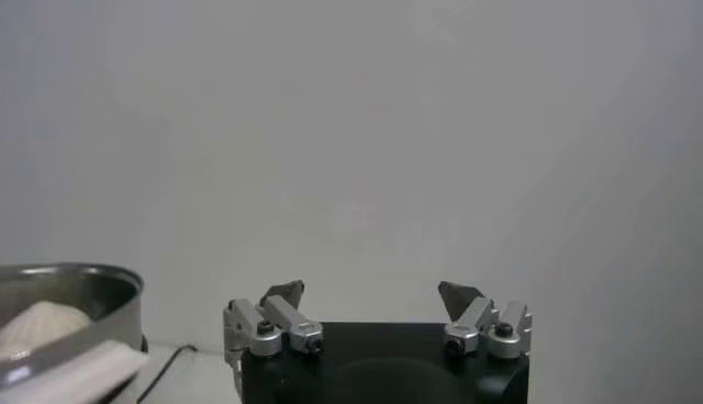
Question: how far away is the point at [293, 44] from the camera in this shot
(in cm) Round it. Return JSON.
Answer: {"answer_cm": 56}

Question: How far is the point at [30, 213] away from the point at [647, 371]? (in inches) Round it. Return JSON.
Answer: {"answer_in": 45}

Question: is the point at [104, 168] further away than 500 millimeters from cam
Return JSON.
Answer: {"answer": true}

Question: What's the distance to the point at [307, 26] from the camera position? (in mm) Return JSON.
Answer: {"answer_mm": 556}

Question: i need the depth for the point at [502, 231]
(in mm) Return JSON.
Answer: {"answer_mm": 516}

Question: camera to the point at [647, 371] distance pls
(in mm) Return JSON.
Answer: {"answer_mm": 495}

